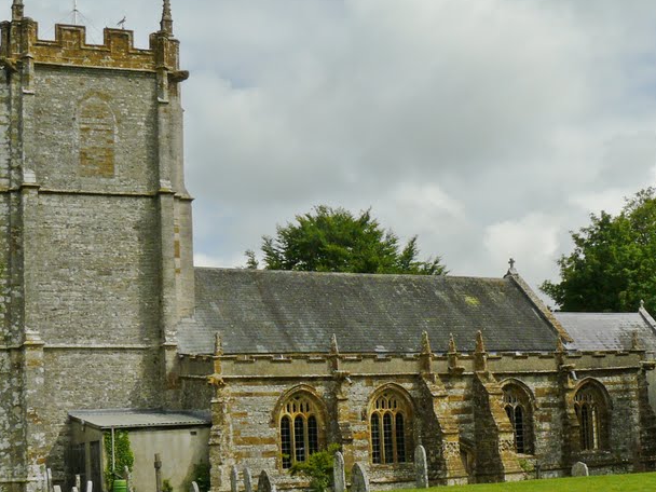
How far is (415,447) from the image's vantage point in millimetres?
33537

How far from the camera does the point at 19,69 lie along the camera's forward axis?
3476cm

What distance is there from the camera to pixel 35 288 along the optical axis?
33439 millimetres

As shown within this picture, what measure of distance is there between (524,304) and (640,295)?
33.2ft

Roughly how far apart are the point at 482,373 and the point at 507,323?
15.9 feet

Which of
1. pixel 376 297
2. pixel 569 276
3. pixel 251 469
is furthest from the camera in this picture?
pixel 569 276

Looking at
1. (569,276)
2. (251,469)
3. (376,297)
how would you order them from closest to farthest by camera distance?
(251,469)
(376,297)
(569,276)

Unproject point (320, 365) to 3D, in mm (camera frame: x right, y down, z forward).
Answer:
(-226, 3860, 33331)

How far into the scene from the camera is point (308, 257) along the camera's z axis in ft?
176

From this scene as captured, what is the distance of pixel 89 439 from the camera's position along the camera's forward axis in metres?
31.1

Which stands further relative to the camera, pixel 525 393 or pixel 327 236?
pixel 327 236

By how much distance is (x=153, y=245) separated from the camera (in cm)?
3527

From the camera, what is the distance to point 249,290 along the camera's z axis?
3714 centimetres

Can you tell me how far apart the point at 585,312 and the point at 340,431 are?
1545 centimetres

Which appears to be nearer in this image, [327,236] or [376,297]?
[376,297]

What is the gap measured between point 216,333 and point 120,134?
761 centimetres

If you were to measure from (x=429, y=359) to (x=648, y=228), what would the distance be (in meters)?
23.1

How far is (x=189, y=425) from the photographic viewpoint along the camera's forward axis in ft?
102

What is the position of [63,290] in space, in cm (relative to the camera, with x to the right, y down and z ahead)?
(-854, 147, 3398)

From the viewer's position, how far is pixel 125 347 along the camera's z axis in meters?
34.1

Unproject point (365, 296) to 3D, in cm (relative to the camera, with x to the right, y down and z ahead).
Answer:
(139, 188, 3851)

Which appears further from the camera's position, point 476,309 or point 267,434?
point 476,309

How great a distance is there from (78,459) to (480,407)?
13196 millimetres
